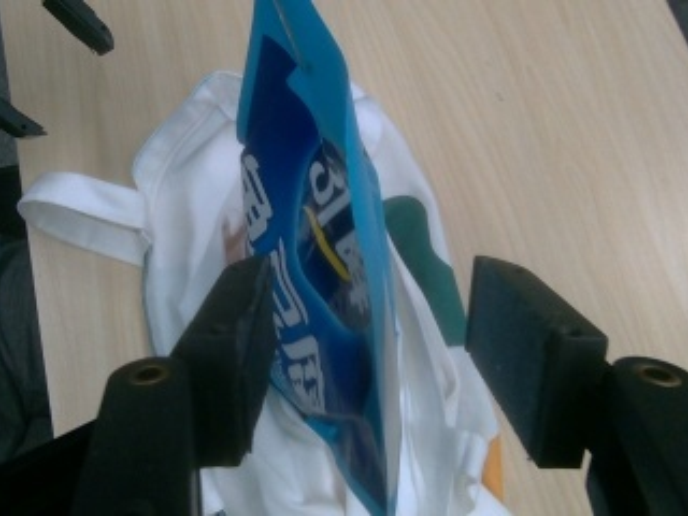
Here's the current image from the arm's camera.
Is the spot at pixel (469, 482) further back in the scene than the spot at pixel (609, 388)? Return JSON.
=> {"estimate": true}
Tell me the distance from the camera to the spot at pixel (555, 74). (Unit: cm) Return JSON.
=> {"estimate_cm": 42.1}
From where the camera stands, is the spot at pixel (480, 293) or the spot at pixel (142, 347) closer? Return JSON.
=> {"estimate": "spot at pixel (480, 293)"}
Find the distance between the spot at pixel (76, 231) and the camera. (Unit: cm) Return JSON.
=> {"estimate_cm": 33.2}
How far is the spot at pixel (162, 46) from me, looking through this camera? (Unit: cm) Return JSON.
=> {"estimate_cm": 38.0}
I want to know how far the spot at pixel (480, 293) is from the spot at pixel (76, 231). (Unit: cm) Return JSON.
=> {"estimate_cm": 32.5}
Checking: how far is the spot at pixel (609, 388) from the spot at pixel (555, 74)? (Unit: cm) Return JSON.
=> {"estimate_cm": 42.5}
